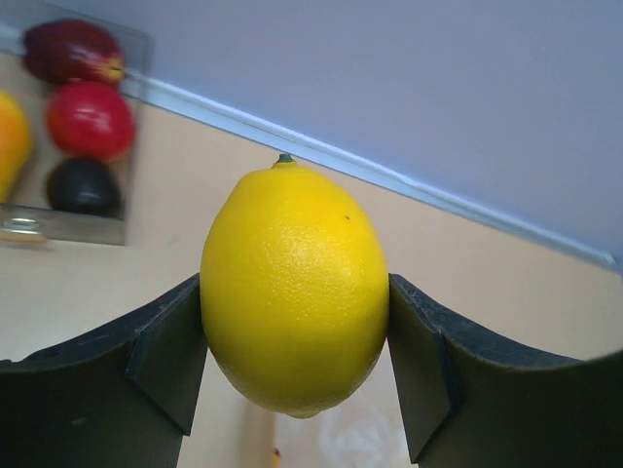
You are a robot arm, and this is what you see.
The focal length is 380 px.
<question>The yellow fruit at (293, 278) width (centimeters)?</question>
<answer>Looks like 6.7 centimeters.</answer>
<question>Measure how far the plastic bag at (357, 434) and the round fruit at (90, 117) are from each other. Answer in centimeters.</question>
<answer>The distance is about 42.5 centimeters.</answer>
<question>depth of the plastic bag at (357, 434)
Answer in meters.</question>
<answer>0.423 meters, roughly.</answer>
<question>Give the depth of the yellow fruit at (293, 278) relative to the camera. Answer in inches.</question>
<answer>Roughly 4.2 inches.</answer>
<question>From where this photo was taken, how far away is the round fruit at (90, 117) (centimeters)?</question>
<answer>The depth is 34.9 centimeters.</answer>
